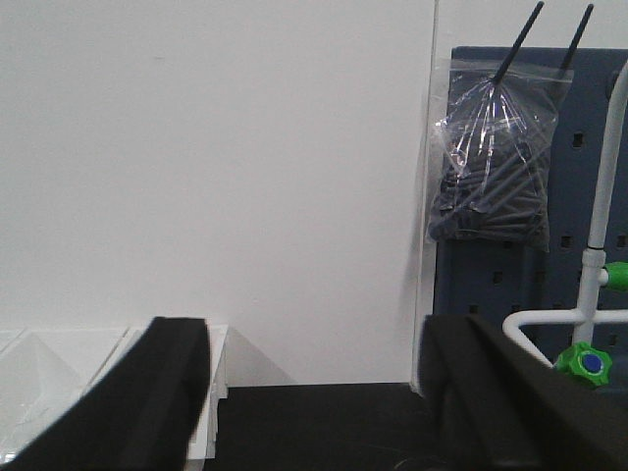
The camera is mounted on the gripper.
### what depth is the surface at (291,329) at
81.5cm or so.

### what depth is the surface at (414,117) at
74.5cm or so.

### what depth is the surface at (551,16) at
71.8cm or so.

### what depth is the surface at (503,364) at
9.2cm or so.

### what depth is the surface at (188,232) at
76.5cm or so.

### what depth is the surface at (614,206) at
76.1cm or so.

